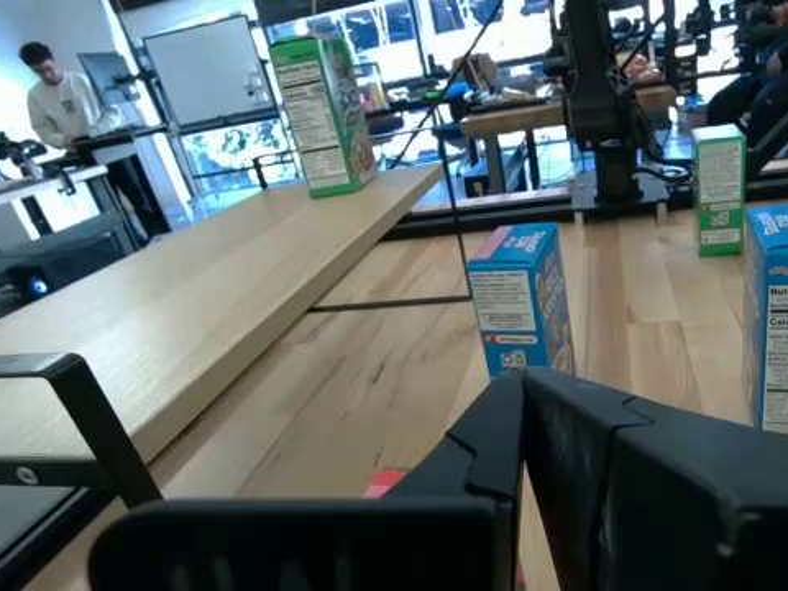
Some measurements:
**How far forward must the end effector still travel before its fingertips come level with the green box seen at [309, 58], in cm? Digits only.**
35.2

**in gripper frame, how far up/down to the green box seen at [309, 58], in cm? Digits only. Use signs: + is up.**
9.2

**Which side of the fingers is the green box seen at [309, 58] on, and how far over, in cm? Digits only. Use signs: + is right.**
-13.6

